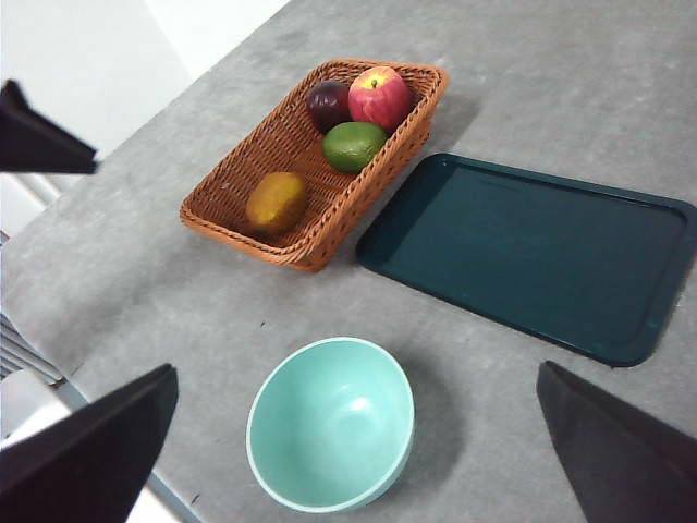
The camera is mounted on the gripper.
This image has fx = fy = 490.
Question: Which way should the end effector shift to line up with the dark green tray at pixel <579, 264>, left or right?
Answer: right

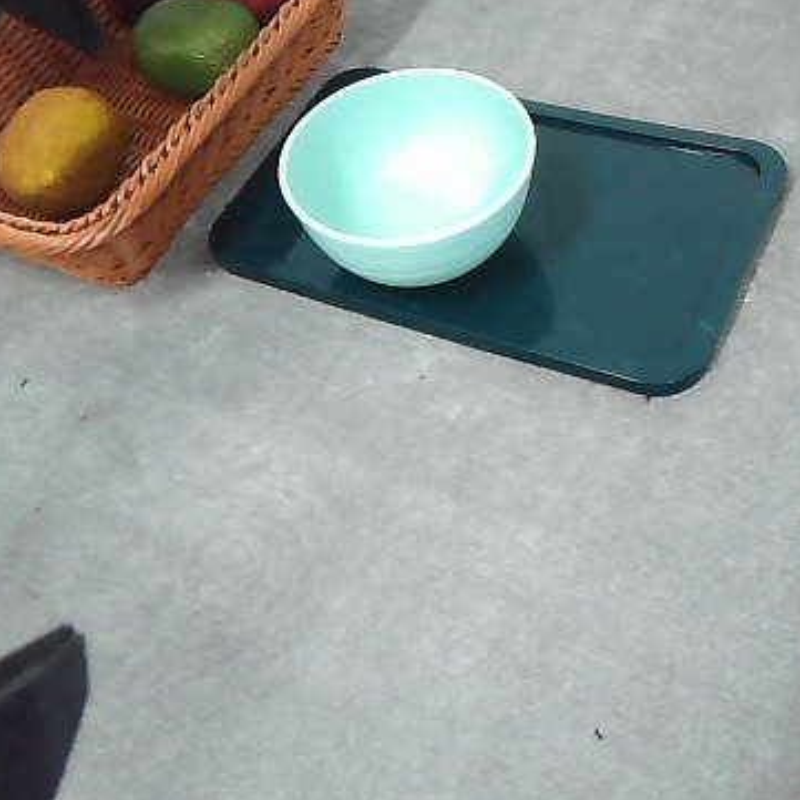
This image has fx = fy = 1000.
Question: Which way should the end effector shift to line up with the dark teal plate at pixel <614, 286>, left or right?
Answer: right

